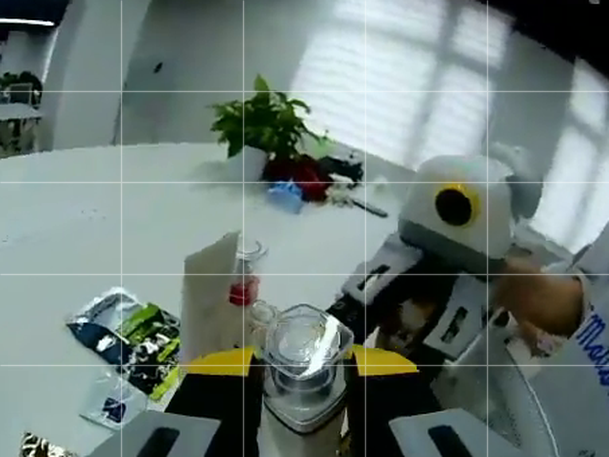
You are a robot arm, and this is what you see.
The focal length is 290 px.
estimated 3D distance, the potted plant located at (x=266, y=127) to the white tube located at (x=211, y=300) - 2.7 feet.
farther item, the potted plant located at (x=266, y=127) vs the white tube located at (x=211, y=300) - The potted plant.
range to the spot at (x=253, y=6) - 7.0 feet.
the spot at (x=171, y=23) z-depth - 7.8 feet.
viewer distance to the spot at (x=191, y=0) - 7.5 feet.
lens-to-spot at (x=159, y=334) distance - 1.0 feet.
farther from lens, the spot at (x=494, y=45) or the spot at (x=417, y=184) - The spot at (x=494, y=45).
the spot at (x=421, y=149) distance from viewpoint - 6.8 feet.
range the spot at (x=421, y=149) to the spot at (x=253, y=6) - 6.9 feet.
